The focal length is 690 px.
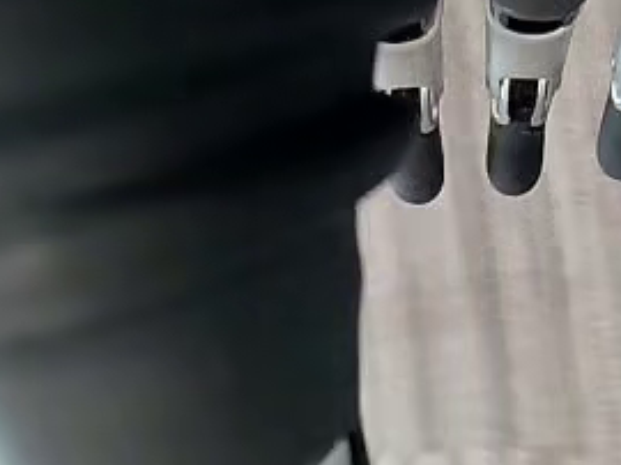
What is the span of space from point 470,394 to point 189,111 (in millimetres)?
704

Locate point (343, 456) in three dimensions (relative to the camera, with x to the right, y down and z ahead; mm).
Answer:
(3, 23, 72)

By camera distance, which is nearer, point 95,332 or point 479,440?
point 95,332

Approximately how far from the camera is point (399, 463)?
2.516ft

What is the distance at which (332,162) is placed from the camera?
6.2 cm

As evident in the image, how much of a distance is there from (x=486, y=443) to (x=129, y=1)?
0.71 m

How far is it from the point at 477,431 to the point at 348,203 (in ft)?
2.27

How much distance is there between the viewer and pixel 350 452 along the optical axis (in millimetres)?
76

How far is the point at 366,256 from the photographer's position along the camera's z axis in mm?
806

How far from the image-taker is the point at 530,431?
664 mm

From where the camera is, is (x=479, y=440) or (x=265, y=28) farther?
(x=479, y=440)

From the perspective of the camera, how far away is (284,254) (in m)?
0.06

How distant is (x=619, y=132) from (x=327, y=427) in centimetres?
12.8

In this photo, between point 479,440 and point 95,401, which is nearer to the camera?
point 95,401

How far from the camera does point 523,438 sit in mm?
669

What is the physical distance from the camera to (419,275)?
0.76 meters

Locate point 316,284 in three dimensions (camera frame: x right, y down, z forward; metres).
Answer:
(0.001, 0.005, 0.066)

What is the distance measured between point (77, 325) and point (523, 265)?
0.66 m

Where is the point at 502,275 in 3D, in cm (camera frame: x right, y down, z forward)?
(19.5, 4.4, 69.2)

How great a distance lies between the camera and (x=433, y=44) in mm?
139

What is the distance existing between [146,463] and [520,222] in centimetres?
66.0
